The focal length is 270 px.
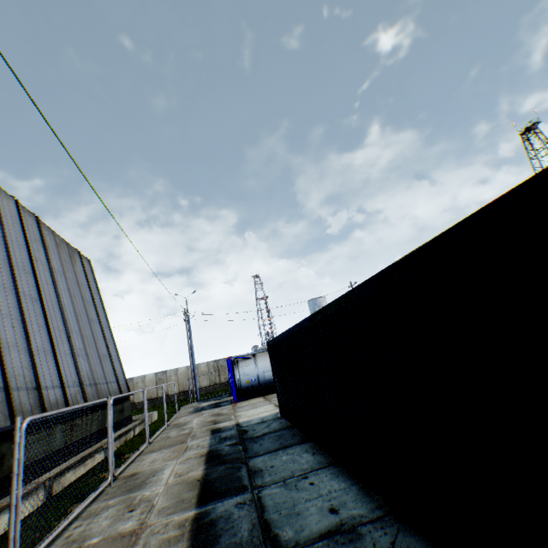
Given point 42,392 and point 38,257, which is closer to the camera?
point 42,392

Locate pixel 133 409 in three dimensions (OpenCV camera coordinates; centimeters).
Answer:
(-1602, 1544, 3117)

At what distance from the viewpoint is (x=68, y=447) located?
9742 millimetres

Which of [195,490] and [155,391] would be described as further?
[155,391]

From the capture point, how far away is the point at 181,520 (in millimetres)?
4691

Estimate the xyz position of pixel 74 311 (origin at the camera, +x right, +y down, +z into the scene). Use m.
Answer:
(-10.10, 1.88, 13.84)

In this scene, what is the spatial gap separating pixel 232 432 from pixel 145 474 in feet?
10.9

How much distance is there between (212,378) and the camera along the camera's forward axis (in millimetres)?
33688

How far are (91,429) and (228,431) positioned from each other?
6152 mm

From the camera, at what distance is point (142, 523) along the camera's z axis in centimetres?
486

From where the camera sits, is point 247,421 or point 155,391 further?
point 155,391

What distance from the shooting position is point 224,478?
6086 mm

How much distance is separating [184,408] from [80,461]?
1344cm

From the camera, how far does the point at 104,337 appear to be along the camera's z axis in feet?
53.8

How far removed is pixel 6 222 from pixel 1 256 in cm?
207

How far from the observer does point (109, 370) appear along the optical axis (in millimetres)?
15297

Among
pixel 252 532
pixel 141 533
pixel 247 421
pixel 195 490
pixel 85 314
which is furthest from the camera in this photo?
pixel 85 314

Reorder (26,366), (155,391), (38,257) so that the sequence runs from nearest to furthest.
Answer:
(26,366)
(38,257)
(155,391)

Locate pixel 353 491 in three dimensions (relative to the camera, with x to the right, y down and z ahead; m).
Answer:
(1.27, 3.50, 4.39)

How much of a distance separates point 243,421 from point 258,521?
807 centimetres

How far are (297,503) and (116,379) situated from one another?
14919 millimetres

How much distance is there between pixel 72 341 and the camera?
1224 centimetres

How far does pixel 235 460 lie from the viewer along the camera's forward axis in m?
7.10
